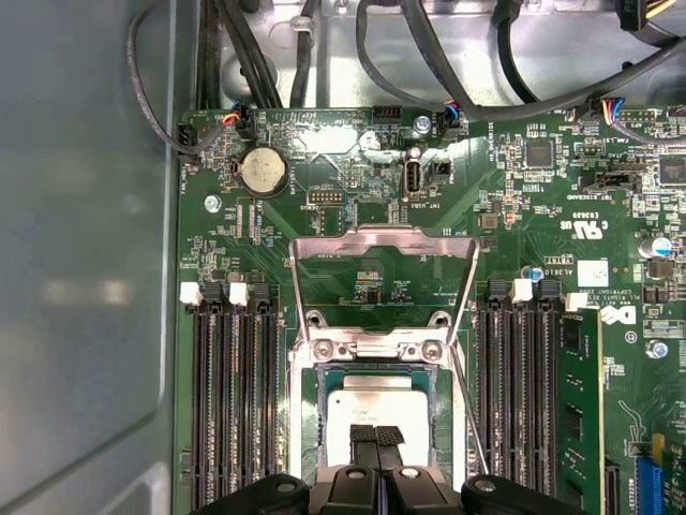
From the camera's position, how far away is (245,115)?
0.180 meters

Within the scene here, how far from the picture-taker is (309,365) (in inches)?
7.29

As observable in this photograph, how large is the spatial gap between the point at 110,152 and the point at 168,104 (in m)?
0.052

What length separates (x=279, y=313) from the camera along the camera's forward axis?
7.42 inches

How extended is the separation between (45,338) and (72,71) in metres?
0.079

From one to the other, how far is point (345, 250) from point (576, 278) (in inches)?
4.40

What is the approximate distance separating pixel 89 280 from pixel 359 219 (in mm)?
107

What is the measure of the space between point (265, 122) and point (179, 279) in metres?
0.081

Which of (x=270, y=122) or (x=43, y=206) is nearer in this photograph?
(x=43, y=206)

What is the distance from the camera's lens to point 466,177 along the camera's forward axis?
0.620 ft

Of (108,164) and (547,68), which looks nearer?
(108,164)

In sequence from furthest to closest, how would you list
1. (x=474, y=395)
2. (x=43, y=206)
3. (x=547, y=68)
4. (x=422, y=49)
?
(x=547, y=68)
(x=474, y=395)
(x=422, y=49)
(x=43, y=206)

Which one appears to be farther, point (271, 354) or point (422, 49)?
point (271, 354)

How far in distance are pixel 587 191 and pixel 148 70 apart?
19.4cm

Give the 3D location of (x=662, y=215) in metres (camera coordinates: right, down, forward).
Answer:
(0.141, -0.021, 0.184)

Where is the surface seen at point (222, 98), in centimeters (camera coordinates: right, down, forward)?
(-6.1, -8.3, 21.2)

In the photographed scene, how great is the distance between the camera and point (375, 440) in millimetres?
138

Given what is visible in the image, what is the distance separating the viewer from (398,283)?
0.188 metres

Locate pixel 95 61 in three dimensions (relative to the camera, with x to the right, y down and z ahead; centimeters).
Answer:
(-8.1, -6.6, 13.7)

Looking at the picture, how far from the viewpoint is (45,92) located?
115mm

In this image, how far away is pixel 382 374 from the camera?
180 millimetres

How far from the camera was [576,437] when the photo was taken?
163 millimetres

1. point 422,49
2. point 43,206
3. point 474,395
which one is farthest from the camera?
point 474,395
